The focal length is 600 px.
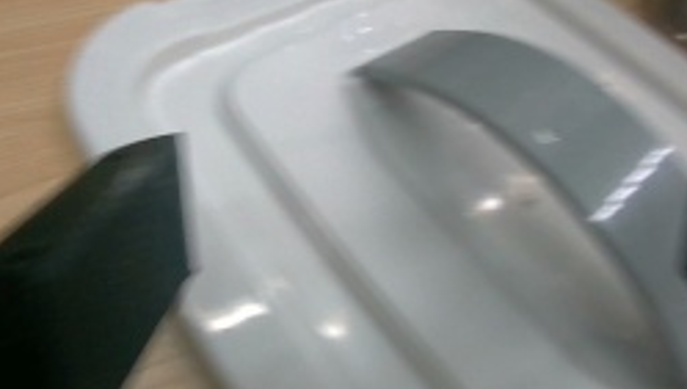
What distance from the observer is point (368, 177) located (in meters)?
0.168

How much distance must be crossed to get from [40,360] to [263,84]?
0.130 m

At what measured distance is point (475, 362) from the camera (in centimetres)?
14.1

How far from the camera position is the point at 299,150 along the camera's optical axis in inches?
6.74

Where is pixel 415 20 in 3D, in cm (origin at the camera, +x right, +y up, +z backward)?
(2.5, 6.1, -20.6)

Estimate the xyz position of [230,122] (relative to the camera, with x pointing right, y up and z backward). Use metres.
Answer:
(-0.032, 0.021, -0.175)

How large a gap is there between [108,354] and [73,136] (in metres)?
0.113

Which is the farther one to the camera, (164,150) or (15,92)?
(15,92)

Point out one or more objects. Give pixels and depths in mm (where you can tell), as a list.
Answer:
- lid (255, 37): 196 mm
- handle (544, 136)

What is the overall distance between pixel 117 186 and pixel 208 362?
0.072m

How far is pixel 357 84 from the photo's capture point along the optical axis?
187mm

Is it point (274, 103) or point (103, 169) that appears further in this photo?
point (274, 103)

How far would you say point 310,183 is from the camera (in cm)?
16.5

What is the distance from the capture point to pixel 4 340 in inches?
2.53

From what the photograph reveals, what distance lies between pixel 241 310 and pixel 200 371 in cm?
1.6

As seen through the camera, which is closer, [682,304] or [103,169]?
[103,169]

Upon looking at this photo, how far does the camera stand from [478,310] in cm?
14.8

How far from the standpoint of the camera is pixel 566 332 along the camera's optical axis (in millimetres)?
146
